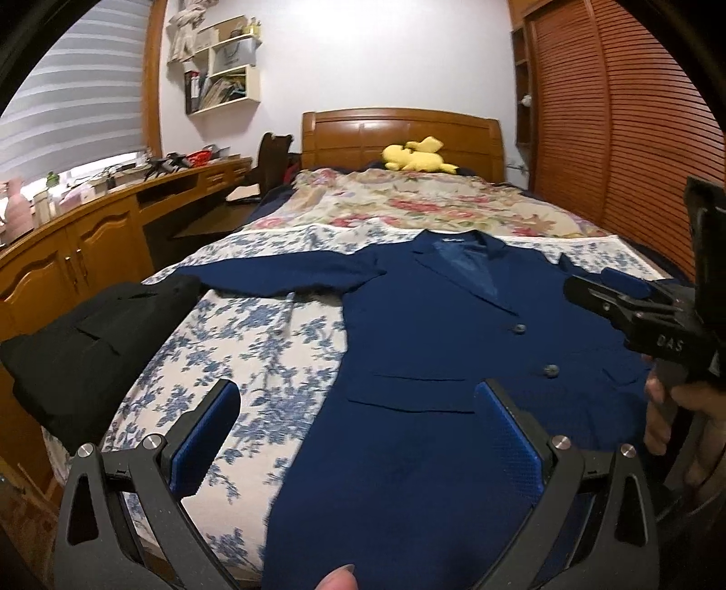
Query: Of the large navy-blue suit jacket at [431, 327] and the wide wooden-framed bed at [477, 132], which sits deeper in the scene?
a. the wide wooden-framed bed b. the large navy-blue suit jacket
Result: a
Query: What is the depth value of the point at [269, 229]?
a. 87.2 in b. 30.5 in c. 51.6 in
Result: b
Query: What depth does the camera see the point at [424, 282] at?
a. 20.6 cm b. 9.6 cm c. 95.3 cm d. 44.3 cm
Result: d
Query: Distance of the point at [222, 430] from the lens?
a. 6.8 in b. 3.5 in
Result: b
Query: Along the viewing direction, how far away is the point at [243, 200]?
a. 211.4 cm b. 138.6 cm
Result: b
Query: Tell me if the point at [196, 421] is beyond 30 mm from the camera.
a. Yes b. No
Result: a
